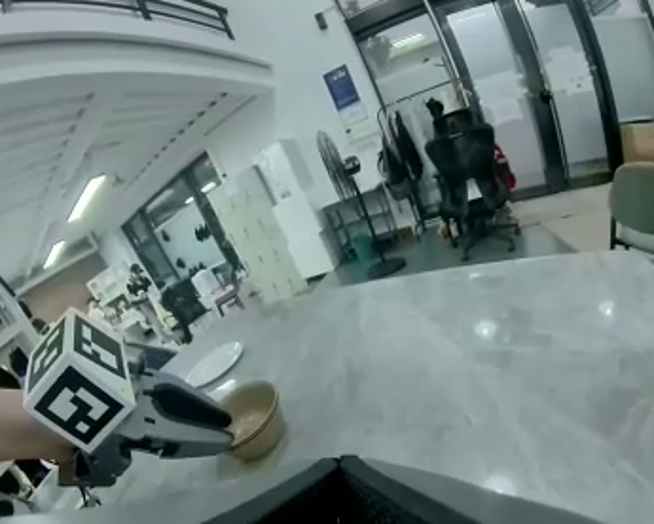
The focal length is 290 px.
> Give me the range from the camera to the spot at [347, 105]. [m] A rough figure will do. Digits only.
3.15
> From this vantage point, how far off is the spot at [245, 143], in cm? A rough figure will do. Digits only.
368
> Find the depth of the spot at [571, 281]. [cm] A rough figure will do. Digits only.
36
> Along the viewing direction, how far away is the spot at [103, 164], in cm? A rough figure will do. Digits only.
311
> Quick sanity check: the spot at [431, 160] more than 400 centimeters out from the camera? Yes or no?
no
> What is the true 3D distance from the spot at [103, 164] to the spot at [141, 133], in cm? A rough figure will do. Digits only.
63
